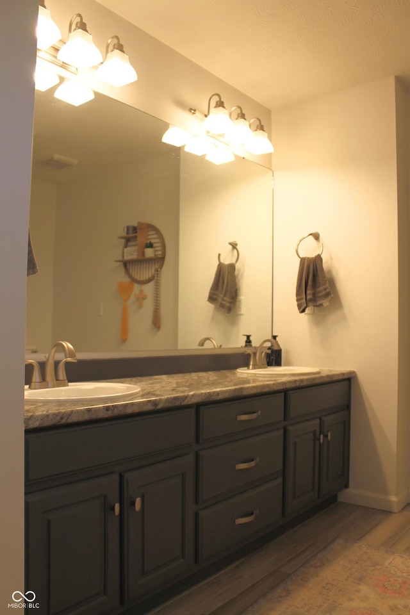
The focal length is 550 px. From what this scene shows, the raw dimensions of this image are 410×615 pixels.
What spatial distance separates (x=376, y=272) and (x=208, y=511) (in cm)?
162

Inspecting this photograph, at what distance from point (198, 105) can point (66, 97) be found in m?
0.85

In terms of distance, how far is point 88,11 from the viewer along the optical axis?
223cm

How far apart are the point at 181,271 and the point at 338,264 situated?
936 millimetres

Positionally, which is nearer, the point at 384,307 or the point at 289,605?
the point at 289,605

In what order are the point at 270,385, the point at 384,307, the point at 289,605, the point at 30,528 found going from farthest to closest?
1. the point at 384,307
2. the point at 270,385
3. the point at 289,605
4. the point at 30,528

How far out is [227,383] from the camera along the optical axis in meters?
2.24

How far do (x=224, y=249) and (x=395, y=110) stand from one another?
1.17m

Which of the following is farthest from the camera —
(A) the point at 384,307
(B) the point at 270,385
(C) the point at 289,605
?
(A) the point at 384,307

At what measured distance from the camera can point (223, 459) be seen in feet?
6.67

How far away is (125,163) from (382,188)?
4.59ft

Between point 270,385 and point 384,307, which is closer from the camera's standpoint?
point 270,385

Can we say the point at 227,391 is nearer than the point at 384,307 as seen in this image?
Yes

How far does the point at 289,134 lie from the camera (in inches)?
130

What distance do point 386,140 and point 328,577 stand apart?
2.17 m

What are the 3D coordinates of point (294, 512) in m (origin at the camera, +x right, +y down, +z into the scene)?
(0.41, 0.94, 2.50)

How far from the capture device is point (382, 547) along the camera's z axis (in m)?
2.38

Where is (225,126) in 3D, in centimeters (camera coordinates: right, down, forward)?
(10, -92, 279)

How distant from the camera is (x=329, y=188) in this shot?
313 centimetres

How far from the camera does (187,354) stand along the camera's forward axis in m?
2.75

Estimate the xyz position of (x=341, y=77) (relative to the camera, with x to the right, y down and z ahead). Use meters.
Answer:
(0.73, -1.23, 2.93)

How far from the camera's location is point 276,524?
2.36 metres

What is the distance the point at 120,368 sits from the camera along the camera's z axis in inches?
93.7
